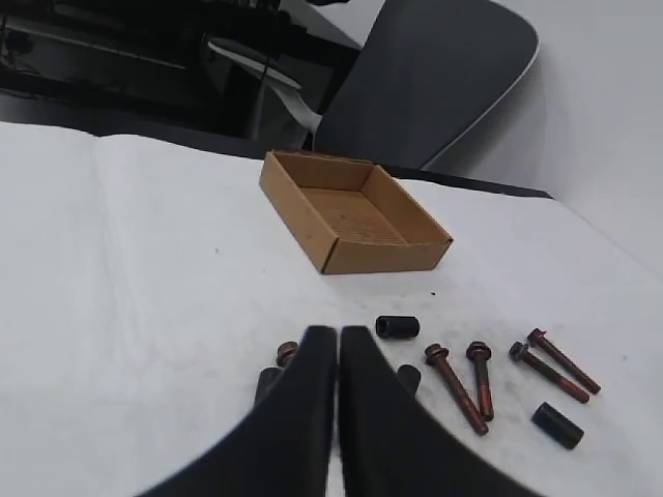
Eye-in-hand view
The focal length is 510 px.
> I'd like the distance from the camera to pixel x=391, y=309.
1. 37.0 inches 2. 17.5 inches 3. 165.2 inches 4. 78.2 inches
2
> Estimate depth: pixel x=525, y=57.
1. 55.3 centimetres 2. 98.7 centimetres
2
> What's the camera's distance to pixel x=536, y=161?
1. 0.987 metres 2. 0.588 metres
1
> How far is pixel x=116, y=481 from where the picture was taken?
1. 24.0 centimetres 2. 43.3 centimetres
1
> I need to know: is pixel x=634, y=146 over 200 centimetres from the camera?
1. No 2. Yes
1
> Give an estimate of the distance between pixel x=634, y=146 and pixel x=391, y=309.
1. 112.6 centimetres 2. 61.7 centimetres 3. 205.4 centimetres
2
